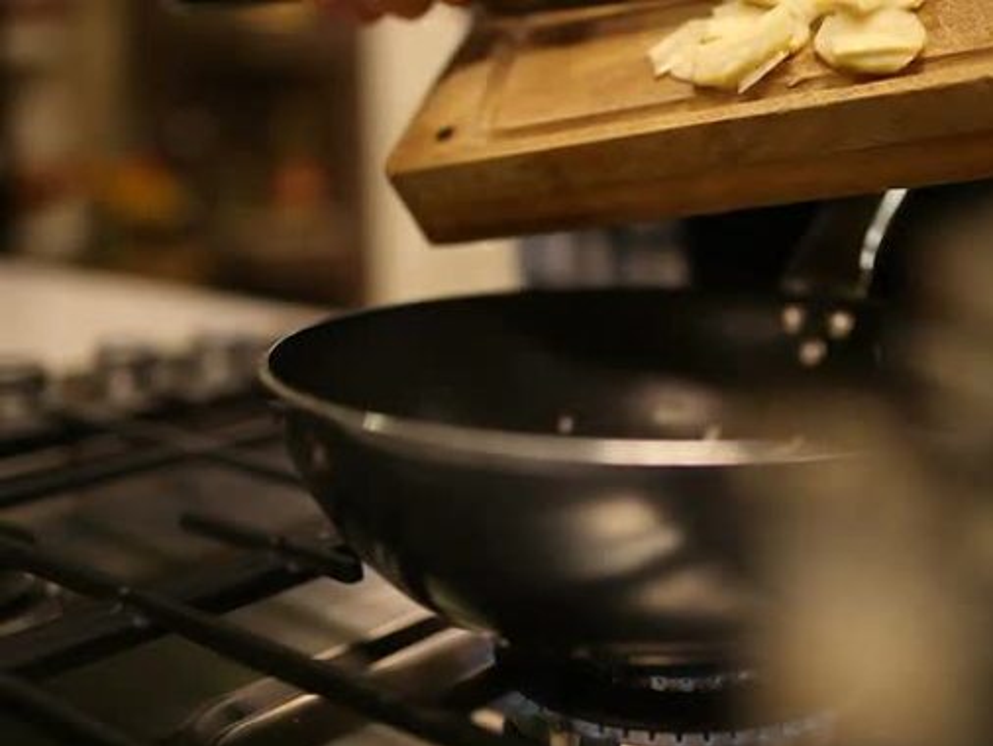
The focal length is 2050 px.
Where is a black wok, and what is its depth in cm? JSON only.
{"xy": [575, 450], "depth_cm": 72.4}
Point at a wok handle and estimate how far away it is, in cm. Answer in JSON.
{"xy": [842, 246], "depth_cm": 97.9}
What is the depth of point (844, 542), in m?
0.733
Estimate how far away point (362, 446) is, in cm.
75.0
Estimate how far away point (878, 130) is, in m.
0.804
